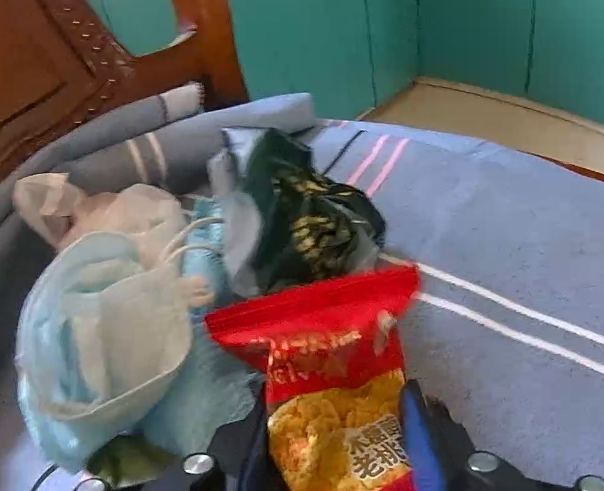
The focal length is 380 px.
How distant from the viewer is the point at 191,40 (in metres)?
0.269

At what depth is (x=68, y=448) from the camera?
0.095m

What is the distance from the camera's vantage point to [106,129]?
212 mm

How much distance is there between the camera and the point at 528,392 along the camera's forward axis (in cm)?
10.9

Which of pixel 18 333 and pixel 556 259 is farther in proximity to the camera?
pixel 556 259

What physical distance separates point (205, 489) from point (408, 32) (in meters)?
1.432

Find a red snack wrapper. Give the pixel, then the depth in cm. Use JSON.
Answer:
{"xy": [330, 365], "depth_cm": 10.3}

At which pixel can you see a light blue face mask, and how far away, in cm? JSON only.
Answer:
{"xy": [103, 340], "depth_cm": 9.5}

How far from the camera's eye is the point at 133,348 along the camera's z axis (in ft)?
0.323

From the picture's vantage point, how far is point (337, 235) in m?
0.139

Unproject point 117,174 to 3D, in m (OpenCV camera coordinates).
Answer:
(-0.112, -0.046, 0.209)

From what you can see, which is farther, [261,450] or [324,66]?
[324,66]

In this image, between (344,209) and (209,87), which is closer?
(344,209)

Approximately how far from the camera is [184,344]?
0.351 ft

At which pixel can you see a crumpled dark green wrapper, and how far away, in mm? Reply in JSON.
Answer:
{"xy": [312, 217], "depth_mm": 134}

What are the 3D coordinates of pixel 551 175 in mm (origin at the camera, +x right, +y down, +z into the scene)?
(138, -44, 178)

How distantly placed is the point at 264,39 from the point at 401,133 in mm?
643

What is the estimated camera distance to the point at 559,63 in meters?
0.962

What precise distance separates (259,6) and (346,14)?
0.323 m

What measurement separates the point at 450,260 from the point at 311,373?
9.1 cm

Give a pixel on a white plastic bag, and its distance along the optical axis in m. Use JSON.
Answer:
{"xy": [115, 204], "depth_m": 0.159}
